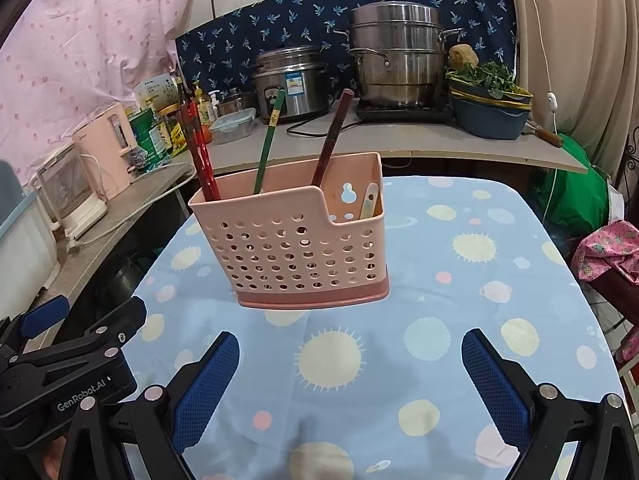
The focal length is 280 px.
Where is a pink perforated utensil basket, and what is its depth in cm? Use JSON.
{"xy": [293, 246], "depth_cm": 25.2}
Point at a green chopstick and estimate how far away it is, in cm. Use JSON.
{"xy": [281, 94], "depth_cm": 22.9}
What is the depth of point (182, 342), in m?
0.28
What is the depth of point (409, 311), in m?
0.29
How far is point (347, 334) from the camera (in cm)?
27.5
